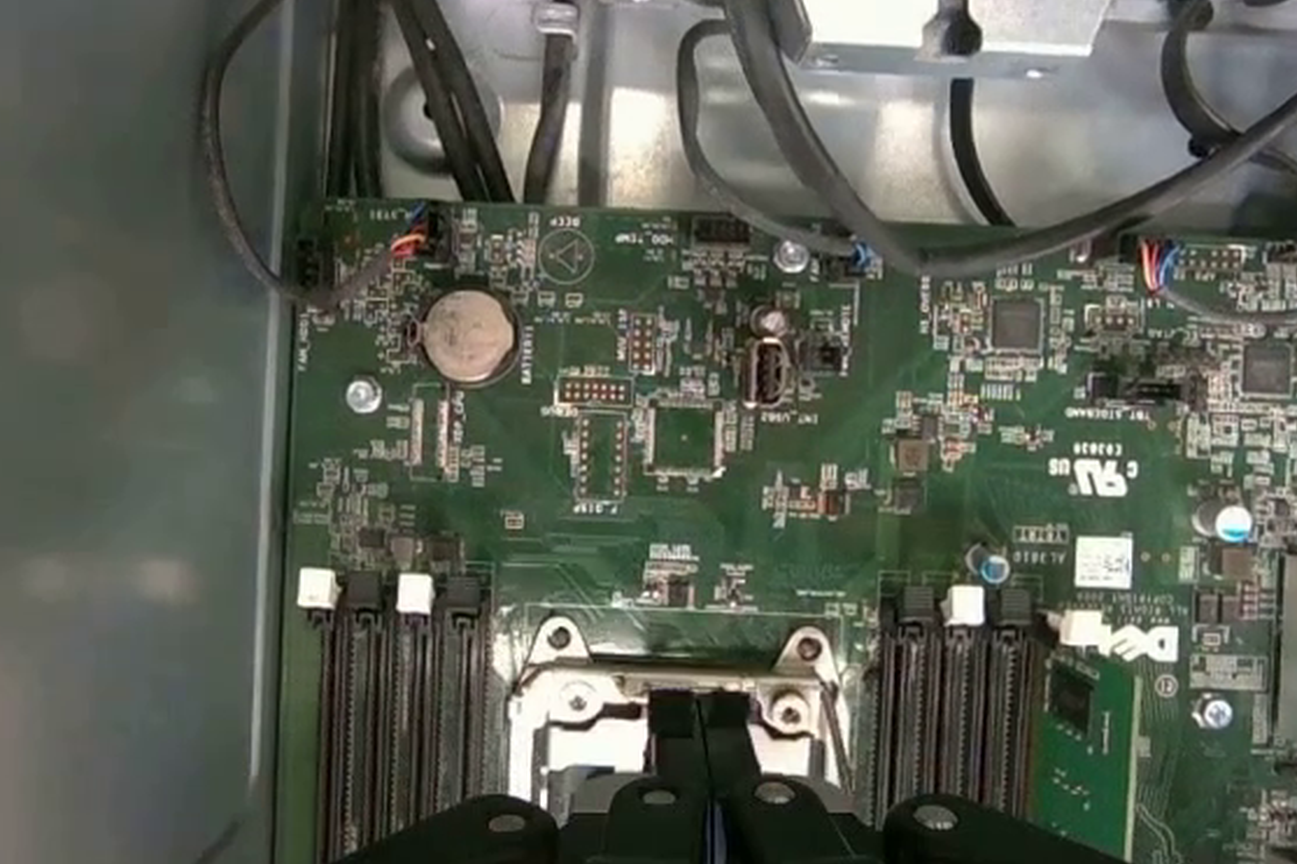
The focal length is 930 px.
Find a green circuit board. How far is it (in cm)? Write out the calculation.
Position in the image: (716, 452)
Edges: (286, 539), (1278, 560)
Apparent span = √((1278 - 286)² + (560 - 539)²) = 992 px
True span ≈ 22.4 cm
Depth = focal length × true span / apparent span = 930 × 22.4 / 992 = 21.0 cm
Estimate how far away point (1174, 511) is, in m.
0.21
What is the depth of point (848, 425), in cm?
20.7
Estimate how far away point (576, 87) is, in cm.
22.2
